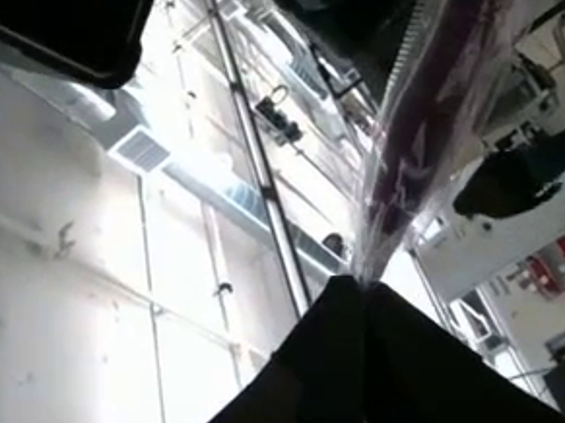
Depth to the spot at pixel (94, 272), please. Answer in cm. Maybe 337.0 cm.
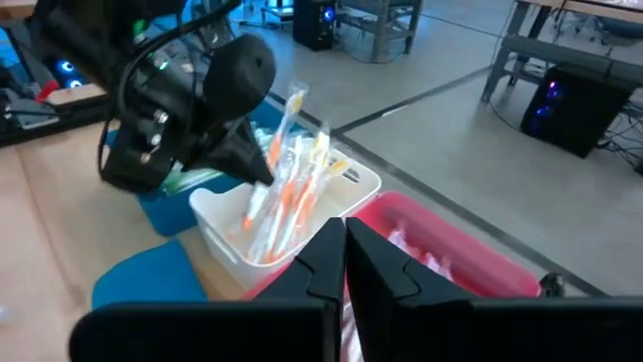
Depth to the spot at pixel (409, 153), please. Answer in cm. Maybe 210.7 cm.
